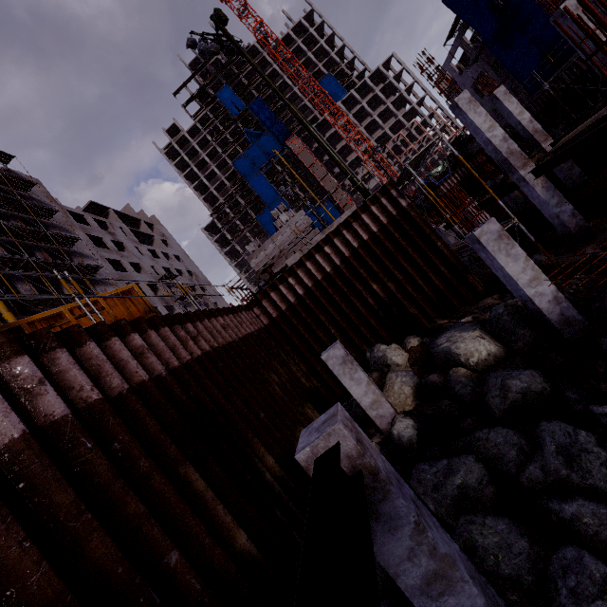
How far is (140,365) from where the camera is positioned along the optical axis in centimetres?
531

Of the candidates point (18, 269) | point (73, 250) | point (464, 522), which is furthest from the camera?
point (73, 250)

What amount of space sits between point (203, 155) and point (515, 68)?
227 feet

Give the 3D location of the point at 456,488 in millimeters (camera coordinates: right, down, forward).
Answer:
(2626, 3179, 5203)

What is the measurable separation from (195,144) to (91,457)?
9047cm

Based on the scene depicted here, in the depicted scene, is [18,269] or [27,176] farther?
[27,176]

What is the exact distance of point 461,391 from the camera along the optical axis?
788cm

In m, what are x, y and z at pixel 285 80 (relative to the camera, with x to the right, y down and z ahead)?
(-4.38, -55.70, 75.69)

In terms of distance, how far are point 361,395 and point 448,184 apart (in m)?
34.7

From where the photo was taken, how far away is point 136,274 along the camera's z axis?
1622 inches

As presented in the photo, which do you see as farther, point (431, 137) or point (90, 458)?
point (431, 137)

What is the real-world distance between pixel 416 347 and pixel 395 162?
67830 millimetres

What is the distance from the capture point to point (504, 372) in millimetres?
7043

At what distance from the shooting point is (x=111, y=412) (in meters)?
4.02

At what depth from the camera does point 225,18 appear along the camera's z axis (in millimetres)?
13781

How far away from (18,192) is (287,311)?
38085 millimetres

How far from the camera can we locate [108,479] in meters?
3.42

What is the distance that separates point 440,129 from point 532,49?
4675cm

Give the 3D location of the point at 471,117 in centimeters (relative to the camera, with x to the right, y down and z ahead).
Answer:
(676, -748, 1218)

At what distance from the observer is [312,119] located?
3029 inches

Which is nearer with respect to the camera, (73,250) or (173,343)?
(173,343)

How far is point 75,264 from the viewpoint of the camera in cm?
2919

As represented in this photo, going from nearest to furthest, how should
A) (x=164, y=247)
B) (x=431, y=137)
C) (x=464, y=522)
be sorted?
(x=464, y=522)
(x=164, y=247)
(x=431, y=137)
